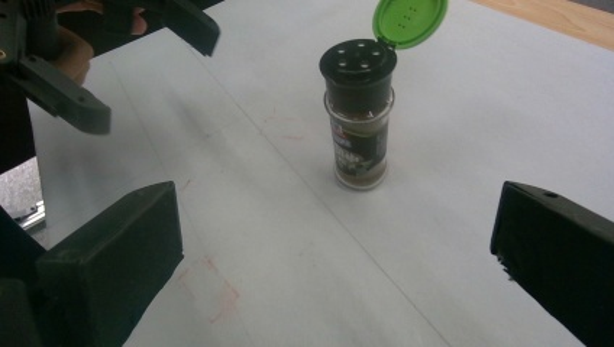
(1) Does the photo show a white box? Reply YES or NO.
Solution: NO.
(2) Give a pixel on a glossy green plastic flip lid, and its distance along the optical axis in cm.
Solution: (410,22), 17cm
(3) Find the depth of the point at (183,307). Round it. Tell me briefly.
Solution: 21cm, roughly.
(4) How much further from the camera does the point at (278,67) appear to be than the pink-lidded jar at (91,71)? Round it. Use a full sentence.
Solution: I don't see the pink-lidded jar anywhere in the frame.
